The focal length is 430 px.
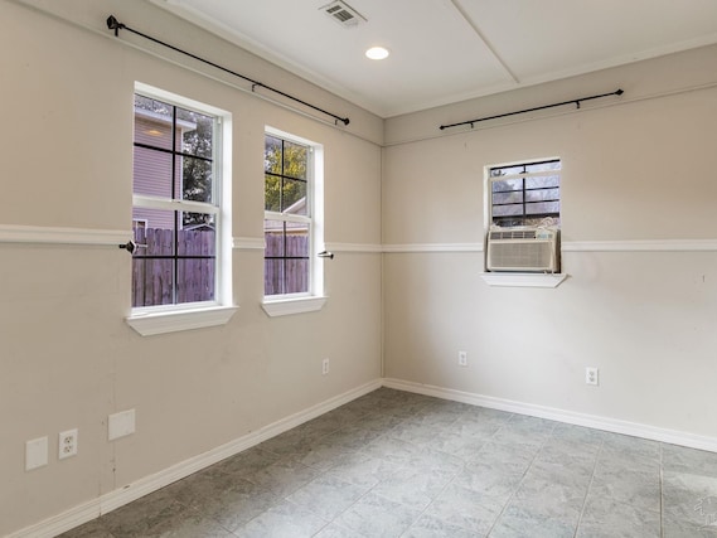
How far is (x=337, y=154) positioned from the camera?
3.62 metres

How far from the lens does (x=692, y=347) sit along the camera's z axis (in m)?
2.81

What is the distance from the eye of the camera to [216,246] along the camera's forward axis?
8.97 ft

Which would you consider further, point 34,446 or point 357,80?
point 357,80

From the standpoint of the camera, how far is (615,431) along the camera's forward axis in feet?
10.0

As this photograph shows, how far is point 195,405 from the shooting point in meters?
2.51

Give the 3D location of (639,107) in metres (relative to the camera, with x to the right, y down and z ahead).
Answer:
(1.95, -1.12, 2.97)

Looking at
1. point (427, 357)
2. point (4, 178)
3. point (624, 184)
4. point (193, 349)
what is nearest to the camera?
point (4, 178)

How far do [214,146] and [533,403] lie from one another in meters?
3.03

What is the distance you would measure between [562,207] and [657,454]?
1.77 metres

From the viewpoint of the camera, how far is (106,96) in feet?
6.91

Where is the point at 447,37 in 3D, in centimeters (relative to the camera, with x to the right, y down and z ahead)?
(56, -146, 271)

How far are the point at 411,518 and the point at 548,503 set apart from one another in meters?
0.72

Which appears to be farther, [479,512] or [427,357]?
[427,357]

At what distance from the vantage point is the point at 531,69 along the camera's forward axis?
3182mm

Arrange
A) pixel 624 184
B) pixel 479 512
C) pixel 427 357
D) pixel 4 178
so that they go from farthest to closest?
1. pixel 427 357
2. pixel 624 184
3. pixel 479 512
4. pixel 4 178

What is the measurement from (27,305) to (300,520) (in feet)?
5.09

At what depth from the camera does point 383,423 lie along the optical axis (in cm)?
323

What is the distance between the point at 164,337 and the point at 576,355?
285cm

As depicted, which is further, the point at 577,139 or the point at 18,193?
the point at 577,139

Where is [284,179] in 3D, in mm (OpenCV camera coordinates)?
(-561, -675, 3250)

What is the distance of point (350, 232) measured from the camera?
12.4 feet

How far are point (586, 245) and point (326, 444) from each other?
234 centimetres
